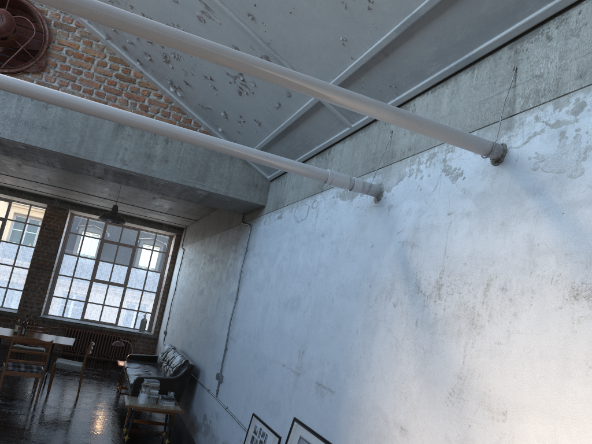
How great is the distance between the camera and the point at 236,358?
21.5 ft

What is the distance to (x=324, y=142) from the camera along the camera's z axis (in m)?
5.18

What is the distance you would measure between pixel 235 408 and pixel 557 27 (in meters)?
5.17

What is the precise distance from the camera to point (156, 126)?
11.0 ft

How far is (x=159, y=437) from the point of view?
7409 millimetres

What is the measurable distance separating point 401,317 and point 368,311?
1.43ft

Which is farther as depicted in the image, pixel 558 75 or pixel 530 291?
pixel 558 75

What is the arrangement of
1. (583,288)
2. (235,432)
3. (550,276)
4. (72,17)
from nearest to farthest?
(583,288) < (550,276) < (235,432) < (72,17)

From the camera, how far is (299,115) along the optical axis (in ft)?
16.4

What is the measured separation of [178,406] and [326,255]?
431 centimetres

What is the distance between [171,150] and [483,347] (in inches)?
197

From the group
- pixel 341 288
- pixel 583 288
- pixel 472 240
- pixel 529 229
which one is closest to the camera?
pixel 583 288

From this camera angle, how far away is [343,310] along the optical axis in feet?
13.3

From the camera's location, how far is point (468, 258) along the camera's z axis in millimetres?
2792

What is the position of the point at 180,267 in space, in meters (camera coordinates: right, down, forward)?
(-3.00, 1.20, 13.34)

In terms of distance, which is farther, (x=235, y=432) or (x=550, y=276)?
(x=235, y=432)

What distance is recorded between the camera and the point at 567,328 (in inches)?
83.1

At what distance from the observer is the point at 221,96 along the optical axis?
576 centimetres

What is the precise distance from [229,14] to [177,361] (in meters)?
5.92

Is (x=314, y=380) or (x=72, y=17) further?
(x=72, y=17)

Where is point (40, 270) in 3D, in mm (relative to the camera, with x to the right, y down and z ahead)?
(-6665, 1261, 13388)

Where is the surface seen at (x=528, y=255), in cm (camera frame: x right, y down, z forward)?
(109, 16, 240)

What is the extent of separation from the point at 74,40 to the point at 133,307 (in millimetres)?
9874
